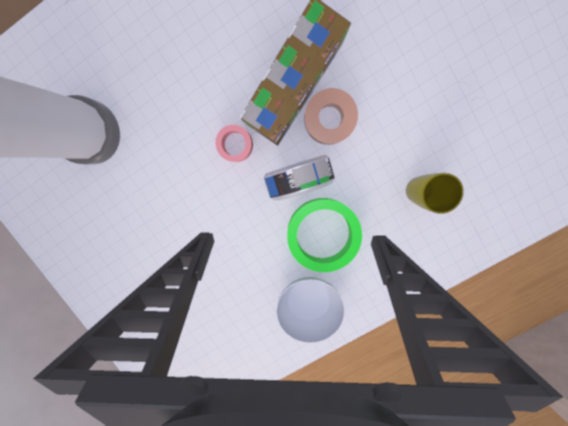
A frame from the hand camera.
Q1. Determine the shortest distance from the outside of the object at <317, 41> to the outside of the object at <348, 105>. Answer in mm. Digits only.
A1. 4

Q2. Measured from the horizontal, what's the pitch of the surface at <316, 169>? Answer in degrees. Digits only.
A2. 29

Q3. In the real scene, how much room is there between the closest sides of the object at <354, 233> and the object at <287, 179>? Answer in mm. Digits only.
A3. 19

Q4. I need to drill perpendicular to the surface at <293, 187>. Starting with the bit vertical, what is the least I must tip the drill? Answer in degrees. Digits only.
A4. 14

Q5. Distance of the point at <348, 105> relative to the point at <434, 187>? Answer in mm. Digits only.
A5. 164

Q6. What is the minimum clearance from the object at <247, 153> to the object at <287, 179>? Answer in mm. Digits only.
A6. 38

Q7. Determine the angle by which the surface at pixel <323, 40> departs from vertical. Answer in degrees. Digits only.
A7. 90

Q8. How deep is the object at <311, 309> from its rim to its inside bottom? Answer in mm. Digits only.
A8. 32

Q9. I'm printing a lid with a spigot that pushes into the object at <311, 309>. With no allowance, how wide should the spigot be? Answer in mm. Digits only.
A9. 93

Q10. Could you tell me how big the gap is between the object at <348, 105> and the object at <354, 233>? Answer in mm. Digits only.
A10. 73

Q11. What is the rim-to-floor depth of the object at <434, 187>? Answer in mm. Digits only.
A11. 56

